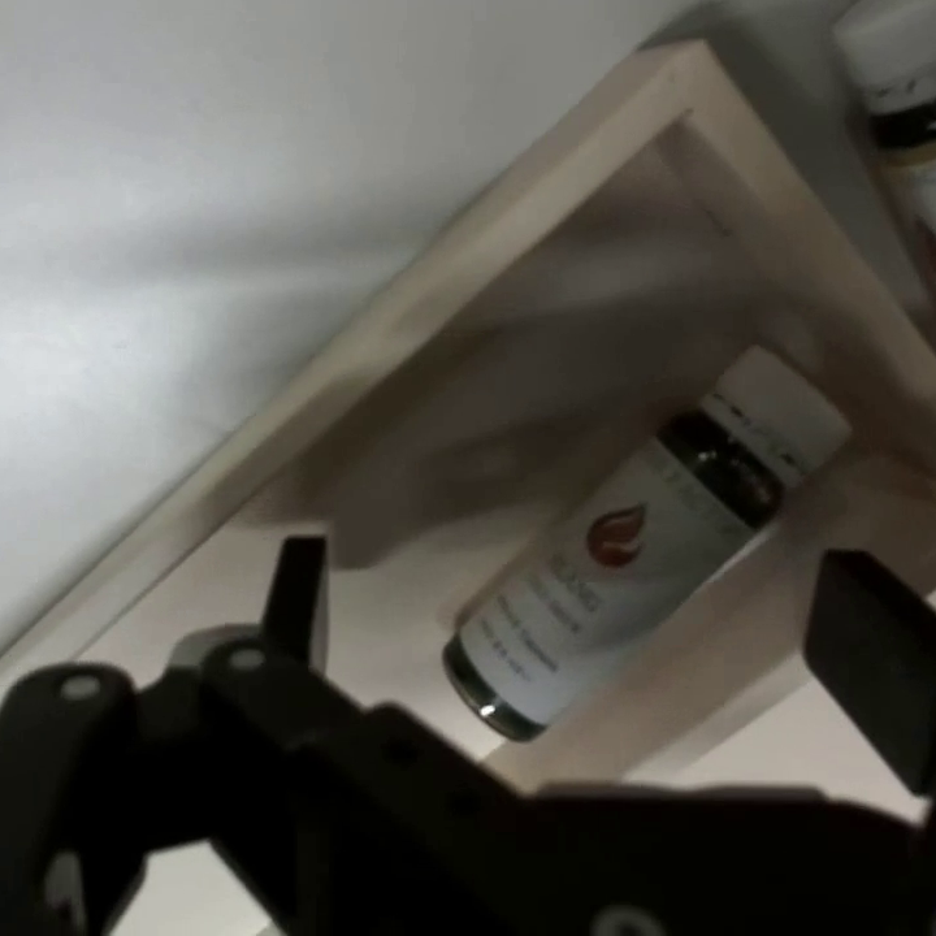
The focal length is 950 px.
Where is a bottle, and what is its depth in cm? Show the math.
Pixel: (683, 505)
Edges: (473, 710), (808, 383)
Span in pixels = sqrt((808 - 473)^2 + (710 - 383)^2) = 468 px
Actual span: about 7.9 cm
Depth = focal length * actual span / span in pixels = 950 * 7.9 / 468 = 16.0 cm
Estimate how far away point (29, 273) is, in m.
0.158
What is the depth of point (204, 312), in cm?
16.2
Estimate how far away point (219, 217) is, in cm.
15.6
